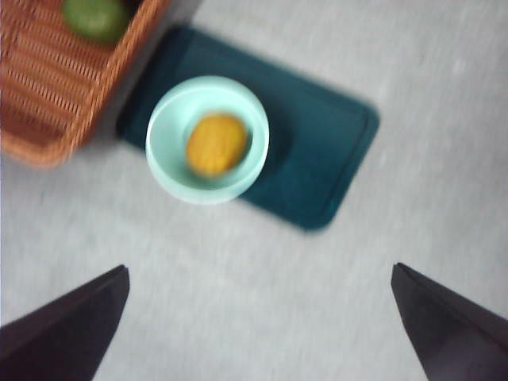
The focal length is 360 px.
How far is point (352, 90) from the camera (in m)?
0.40
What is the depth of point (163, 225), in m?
0.40
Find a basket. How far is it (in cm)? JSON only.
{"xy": [60, 77], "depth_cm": 41.3}
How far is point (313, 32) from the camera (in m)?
0.41
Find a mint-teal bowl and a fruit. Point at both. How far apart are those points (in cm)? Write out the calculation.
Mint-teal bowl: at (198, 97), depth ≈ 36.2 cm
Fruit: at (99, 20), depth ≈ 36.9 cm
Offset in the image plane ≈ 13.0 cm
Depth offset = 36.9 - 36.2 = 0.7 cm
Total distance = √(offset in the image plane² + depth offset²) = √(13.0² + 0.7²) = 13.0 cm
